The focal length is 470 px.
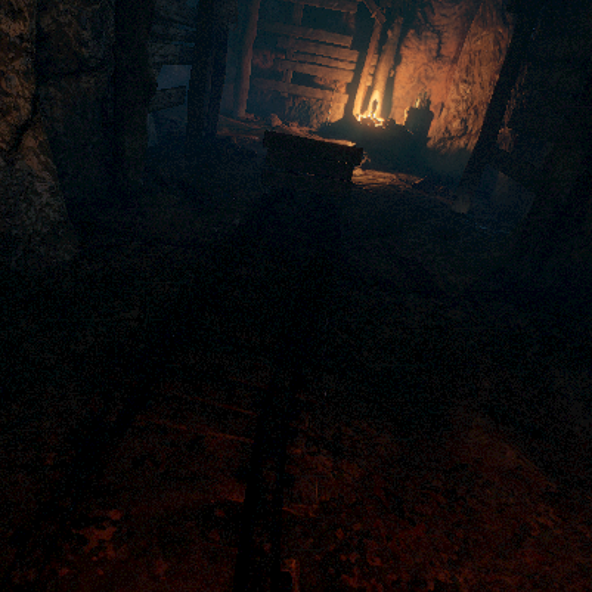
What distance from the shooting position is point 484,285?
4736 mm

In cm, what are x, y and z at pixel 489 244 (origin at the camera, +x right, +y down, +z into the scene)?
(238, -66, 601)

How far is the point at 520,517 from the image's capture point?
221cm

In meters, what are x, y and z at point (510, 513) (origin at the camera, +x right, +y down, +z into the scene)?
(0.96, 0.97, 2.24)

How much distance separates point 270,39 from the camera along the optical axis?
39.6 ft

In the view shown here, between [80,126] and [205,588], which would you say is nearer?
[205,588]

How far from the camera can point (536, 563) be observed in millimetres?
2009

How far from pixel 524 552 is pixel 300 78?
40.9 ft

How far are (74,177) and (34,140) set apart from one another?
1260 mm

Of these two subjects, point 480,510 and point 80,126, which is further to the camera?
point 80,126

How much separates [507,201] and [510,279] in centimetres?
307

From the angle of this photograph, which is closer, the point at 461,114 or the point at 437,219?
the point at 437,219

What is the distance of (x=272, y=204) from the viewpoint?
18.1ft

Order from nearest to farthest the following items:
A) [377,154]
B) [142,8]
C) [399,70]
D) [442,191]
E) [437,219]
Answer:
[142,8] < [437,219] < [442,191] < [377,154] < [399,70]

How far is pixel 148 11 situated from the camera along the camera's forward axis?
398cm

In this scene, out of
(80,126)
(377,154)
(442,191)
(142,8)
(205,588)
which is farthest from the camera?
(377,154)

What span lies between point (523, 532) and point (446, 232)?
14.8 feet

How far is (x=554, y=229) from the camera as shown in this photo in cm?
460

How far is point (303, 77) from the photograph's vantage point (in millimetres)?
12361

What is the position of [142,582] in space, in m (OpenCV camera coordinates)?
(-0.51, 0.93, 1.56)

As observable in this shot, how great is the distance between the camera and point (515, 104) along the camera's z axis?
7.17 m

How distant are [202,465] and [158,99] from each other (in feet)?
16.3

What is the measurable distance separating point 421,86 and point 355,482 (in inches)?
480
